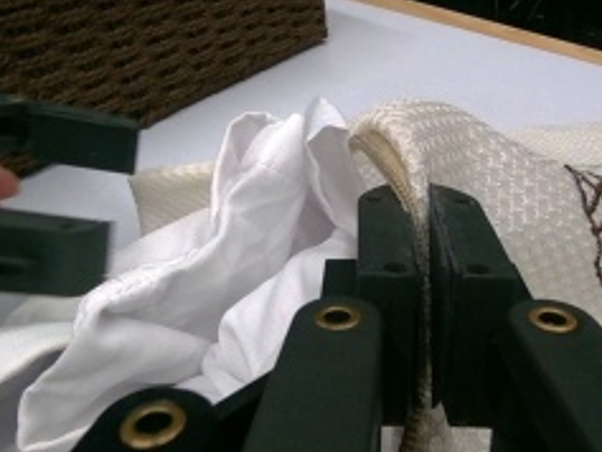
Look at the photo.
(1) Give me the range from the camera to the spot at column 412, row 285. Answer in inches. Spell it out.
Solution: three inches
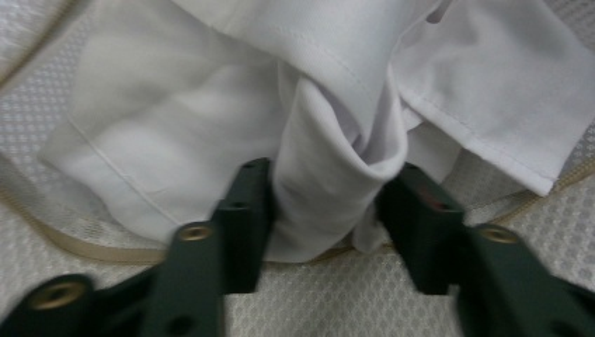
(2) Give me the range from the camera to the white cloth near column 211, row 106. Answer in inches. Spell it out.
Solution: five inches
